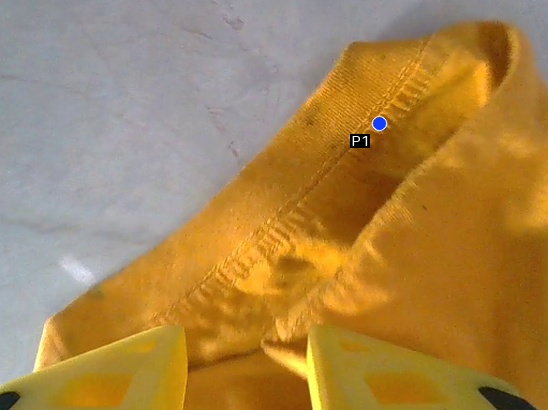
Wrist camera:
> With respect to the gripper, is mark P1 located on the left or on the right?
Right
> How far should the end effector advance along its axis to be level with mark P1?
5.9 centimetres
